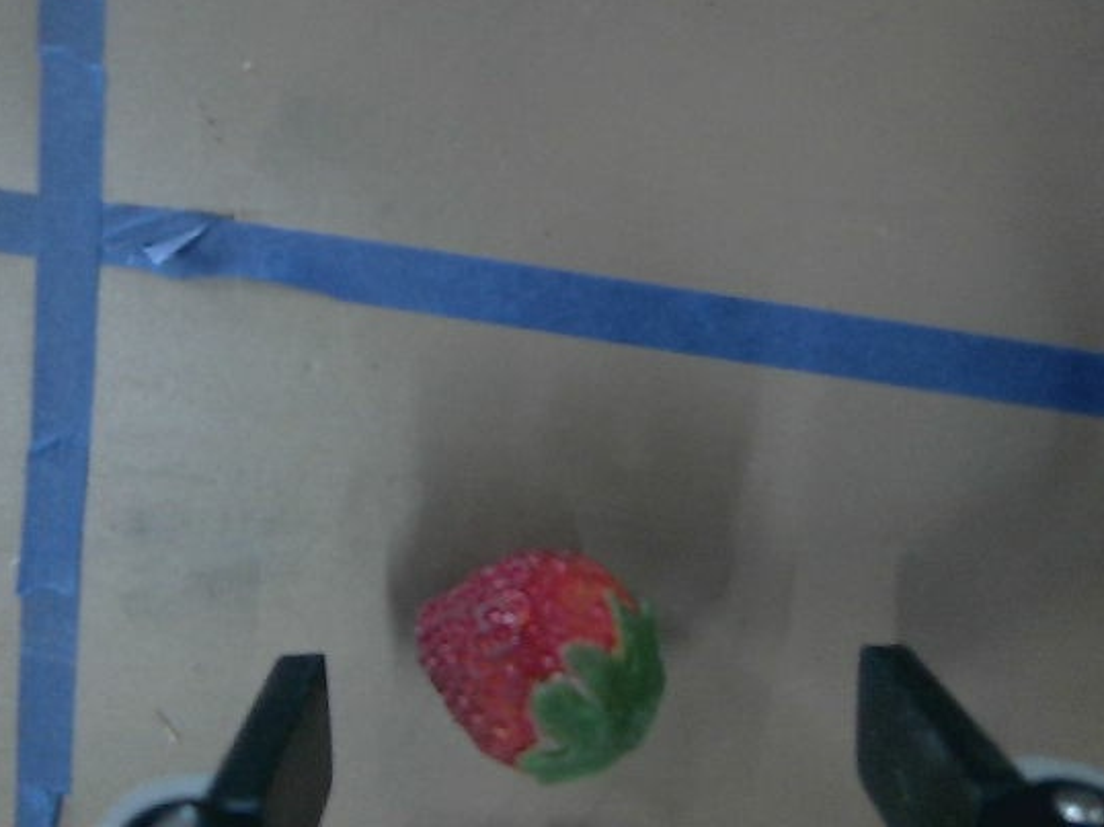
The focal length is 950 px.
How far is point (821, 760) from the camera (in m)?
0.161
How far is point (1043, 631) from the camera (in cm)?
15.4
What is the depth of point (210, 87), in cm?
14.2
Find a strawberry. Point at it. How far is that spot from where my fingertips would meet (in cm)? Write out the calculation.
Where the fingertips would meet: at (588, 680), depth ≈ 16.0 cm
Strawberry: at (538, 651), depth ≈ 13.2 cm
Forward = object depth − fingertip depth = 13.2 − 16.0 = -2.8 cm
Right of the fingertips ≈ -0.9 cm
Down from the fingertips ≈ -1.4 cm
Straight-line distance = √(forward² + right² + down²) = √((-2.8)² + (-0.9)² + (-1.4)²) = 3.3 cm
